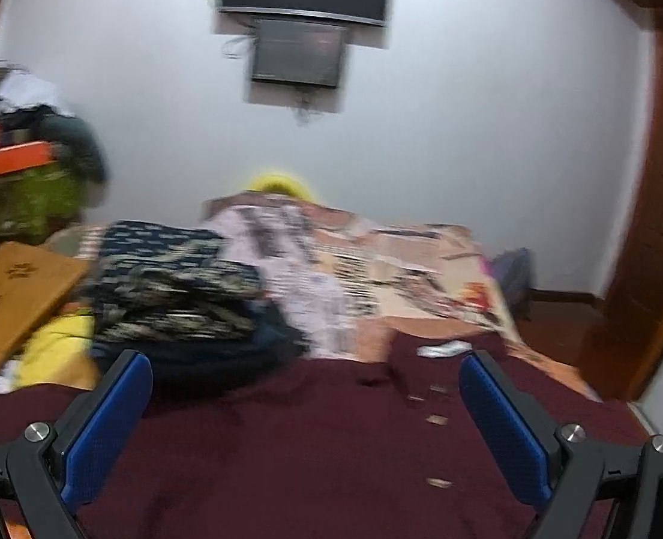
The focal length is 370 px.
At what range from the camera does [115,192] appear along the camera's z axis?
1.587 metres

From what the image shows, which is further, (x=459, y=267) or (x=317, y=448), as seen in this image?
(x=459, y=267)

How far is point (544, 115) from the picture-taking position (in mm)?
1573

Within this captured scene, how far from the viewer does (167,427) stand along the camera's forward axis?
38.8 cm

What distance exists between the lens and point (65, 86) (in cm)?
131.5

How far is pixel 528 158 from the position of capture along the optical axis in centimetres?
166.8

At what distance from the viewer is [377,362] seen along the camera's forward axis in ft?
1.576

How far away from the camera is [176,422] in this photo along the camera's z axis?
0.398m

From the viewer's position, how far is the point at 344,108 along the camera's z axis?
152.5 cm

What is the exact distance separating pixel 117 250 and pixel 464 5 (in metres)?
1.774

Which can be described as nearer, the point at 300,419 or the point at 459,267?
the point at 300,419

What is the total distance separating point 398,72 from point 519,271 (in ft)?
3.515

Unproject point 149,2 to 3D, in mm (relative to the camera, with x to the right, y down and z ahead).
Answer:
(-823, -1227, 1213)

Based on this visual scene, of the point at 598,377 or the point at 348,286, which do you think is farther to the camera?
the point at 598,377

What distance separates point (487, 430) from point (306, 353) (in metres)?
0.467

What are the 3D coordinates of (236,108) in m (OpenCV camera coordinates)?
(-0.415, -0.714, 1.488)

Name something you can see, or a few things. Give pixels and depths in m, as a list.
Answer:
- shirt (305, 493): 0.289 m

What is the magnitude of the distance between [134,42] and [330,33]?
918 millimetres
